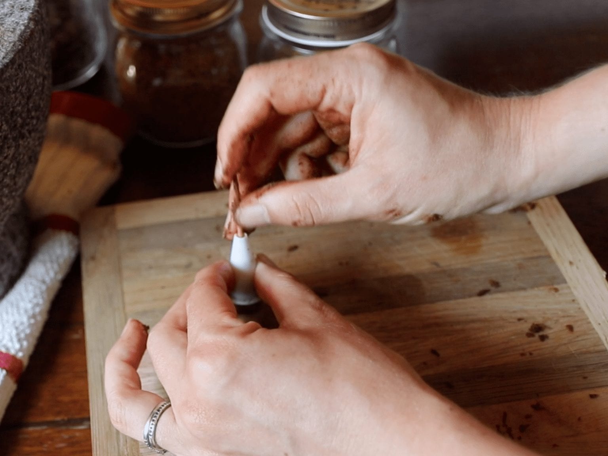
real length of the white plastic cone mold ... 3.3 centimetres.
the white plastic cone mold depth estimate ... 49.5 centimetres.
